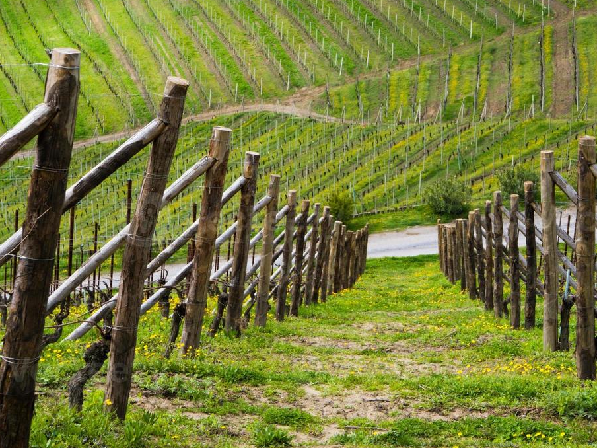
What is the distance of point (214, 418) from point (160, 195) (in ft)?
6.78

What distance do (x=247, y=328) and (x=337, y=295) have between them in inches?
414

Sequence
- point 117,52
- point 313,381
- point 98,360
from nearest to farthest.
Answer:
1. point 98,360
2. point 313,381
3. point 117,52

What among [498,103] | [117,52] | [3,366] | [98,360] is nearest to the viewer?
[3,366]

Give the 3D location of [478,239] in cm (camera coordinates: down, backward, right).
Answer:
(35, -1873, 413)

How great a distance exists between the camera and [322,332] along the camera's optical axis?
14804 millimetres

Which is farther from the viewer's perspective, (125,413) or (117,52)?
(117,52)

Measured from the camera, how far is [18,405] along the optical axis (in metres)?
5.21

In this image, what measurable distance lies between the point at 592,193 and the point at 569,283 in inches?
241

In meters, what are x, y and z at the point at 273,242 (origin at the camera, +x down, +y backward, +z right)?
(0.33, -14.98, -0.44)

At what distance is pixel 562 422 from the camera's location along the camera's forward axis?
25.6 ft

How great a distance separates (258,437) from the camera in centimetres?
706

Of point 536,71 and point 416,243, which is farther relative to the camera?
point 536,71

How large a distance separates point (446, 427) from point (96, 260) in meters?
3.73

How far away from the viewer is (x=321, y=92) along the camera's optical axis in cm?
7350

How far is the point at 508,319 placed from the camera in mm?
15434

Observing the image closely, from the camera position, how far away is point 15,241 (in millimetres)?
5898

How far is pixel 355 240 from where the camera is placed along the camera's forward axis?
28.3 m

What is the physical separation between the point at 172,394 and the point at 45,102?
12.6ft

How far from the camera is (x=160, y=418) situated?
7122mm

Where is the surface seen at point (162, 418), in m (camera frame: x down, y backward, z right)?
(1.66, -7.12, -1.16)

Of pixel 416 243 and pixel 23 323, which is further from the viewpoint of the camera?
pixel 416 243

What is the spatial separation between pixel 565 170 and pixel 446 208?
760 cm
